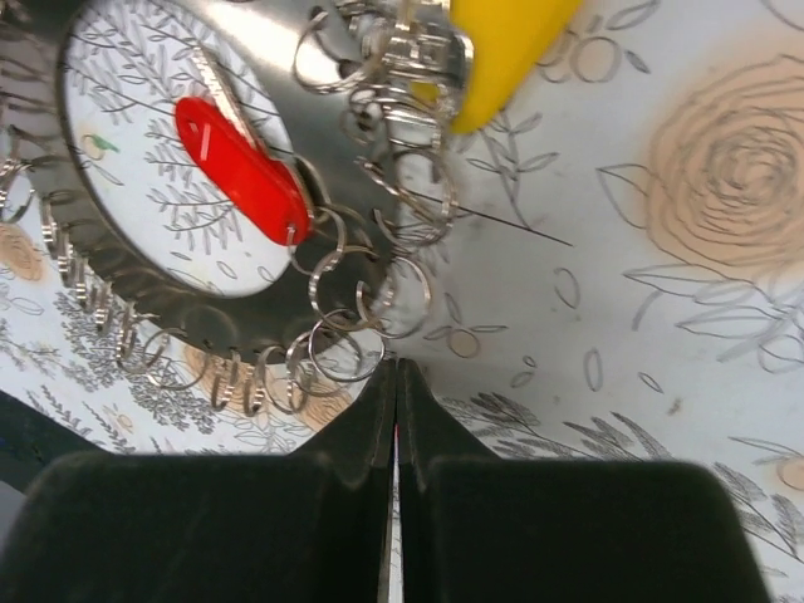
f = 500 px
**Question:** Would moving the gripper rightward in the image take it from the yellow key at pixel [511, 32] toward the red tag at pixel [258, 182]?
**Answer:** No.

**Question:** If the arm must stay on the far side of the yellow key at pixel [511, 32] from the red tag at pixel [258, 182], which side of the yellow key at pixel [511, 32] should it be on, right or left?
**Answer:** Right.

